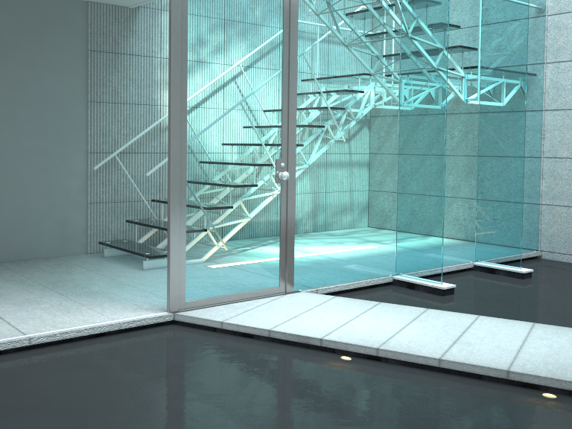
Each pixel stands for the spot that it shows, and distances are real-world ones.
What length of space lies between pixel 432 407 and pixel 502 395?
326mm

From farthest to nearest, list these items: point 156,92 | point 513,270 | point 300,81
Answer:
point 156,92, point 513,270, point 300,81

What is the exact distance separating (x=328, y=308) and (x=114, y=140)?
2558 millimetres

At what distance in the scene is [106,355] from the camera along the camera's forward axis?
2.94 metres

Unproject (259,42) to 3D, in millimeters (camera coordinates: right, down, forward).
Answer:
(-150, -980, 3699)

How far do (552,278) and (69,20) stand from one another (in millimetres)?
4111

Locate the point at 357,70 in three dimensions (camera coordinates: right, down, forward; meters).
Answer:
(0.46, -0.93, 4.23)

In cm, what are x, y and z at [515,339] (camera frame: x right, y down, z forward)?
(106, 57, 316)

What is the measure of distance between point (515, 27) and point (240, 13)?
7.61 feet

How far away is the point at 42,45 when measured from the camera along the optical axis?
4827 millimetres

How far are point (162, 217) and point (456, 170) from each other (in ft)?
7.70

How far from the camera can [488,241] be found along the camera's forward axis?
5.15m

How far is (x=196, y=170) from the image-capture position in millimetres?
3501

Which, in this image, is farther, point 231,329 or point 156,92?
point 156,92

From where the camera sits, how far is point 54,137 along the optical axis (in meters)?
4.96

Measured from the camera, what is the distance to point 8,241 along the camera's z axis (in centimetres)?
482

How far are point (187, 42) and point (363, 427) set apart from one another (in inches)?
82.6

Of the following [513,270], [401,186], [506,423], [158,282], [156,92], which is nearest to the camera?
[506,423]

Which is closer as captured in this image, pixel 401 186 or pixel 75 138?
pixel 401 186

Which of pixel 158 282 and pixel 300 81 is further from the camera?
pixel 158 282

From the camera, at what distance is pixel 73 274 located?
4408mm

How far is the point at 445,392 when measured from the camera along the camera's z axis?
2626 millimetres

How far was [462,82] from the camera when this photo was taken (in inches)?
195
